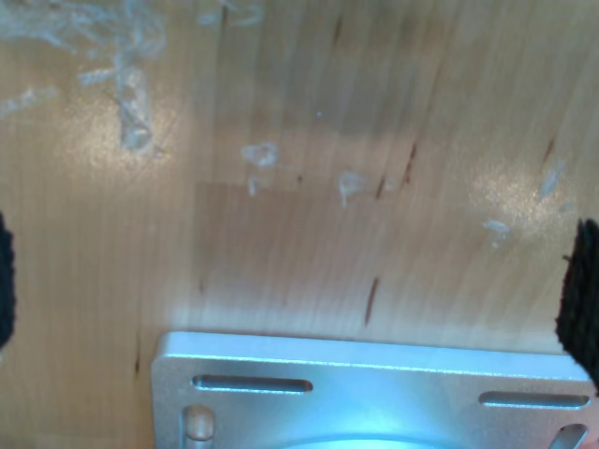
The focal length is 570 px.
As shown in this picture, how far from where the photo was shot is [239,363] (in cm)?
14.2

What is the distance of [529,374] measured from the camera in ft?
0.49

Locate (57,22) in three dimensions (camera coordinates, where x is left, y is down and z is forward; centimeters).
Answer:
(4.3, -3.5, 10.0)

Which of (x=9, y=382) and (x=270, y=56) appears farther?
(x=9, y=382)

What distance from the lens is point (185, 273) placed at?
0.13 metres

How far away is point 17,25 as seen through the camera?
0.10 metres

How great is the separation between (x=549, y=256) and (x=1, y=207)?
122mm

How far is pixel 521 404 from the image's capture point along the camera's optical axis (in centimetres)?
15.6

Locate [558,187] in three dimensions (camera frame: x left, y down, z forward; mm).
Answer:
(-54, -7, 122)

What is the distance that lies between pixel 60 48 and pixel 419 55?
0.07 m

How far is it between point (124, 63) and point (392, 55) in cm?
4.9

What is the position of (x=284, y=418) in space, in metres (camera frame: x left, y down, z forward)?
(0.006, 0.053, 0.156)

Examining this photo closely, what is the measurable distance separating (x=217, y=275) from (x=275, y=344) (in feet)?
0.08

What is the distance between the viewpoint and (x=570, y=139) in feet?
0.38

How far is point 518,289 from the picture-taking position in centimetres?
13.9

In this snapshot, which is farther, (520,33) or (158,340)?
(158,340)

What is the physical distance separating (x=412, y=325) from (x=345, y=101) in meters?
0.06

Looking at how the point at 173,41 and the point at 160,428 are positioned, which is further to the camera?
the point at 160,428

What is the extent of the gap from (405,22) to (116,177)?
6.5cm

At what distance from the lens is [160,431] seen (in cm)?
15.8

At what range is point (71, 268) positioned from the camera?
0.434ft
